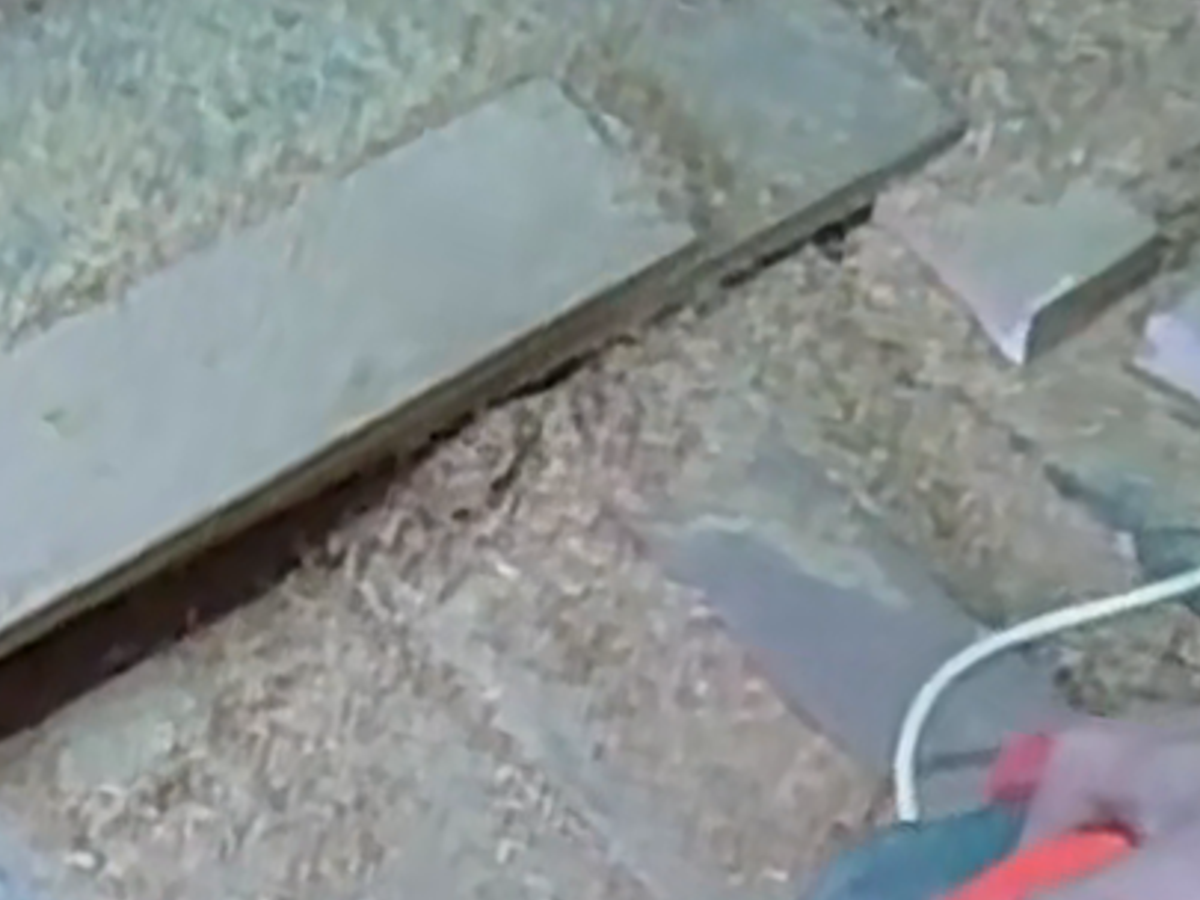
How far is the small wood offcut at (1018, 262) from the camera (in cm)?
88.6
